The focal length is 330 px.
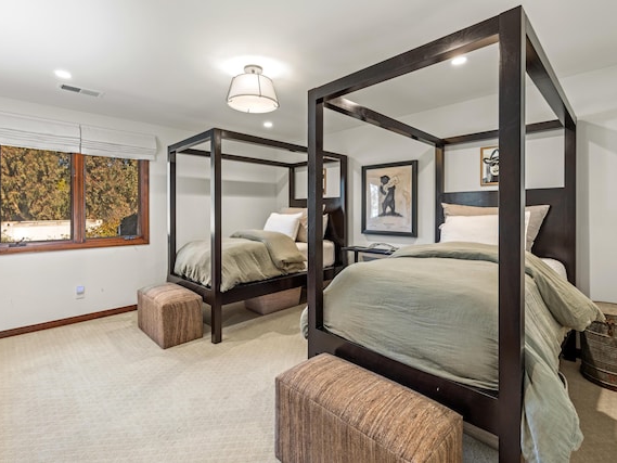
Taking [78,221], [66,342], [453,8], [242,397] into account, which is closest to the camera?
[453,8]

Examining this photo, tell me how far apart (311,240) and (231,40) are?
1437 millimetres

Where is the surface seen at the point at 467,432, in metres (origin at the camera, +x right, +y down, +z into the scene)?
(0.92, 1.16, 1.87)

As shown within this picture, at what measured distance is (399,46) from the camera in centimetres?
225

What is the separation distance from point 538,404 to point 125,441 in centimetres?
197

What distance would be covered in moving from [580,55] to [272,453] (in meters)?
3.34

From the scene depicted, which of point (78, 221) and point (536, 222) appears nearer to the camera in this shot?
point (536, 222)

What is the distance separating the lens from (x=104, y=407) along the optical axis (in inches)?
81.7

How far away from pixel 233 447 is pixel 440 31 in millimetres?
2729

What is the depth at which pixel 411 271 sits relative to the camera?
5.87ft

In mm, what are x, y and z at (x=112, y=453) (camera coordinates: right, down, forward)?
(-993, 1128, 1683)

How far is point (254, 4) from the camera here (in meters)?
1.81

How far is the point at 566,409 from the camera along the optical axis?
116cm

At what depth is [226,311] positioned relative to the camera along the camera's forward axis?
13.3 ft

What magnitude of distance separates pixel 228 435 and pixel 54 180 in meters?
3.39

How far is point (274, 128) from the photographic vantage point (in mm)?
4633

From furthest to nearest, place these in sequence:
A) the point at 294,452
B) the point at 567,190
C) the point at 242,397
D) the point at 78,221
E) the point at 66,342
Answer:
1. the point at 78,221
2. the point at 66,342
3. the point at 567,190
4. the point at 242,397
5. the point at 294,452

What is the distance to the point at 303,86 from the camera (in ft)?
9.78

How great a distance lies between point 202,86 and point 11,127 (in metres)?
1.98

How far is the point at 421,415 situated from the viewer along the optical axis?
124 centimetres

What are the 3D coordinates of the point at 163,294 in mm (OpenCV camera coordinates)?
(-1388, 603, 3167)

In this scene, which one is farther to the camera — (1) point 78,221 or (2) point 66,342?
(1) point 78,221

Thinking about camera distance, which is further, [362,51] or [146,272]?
[146,272]
